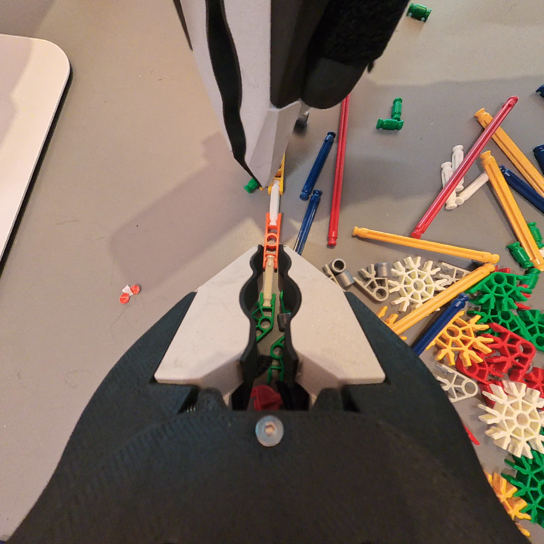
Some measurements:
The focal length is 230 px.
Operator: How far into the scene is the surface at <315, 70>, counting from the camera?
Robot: 3 inches
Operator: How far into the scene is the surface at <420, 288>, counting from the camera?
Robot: 6 inches
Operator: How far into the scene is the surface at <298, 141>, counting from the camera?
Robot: 7 inches
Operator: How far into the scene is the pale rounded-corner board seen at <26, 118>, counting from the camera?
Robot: 7 inches
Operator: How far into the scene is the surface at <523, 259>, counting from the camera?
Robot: 6 inches
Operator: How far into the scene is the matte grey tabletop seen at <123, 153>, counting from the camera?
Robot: 7 inches
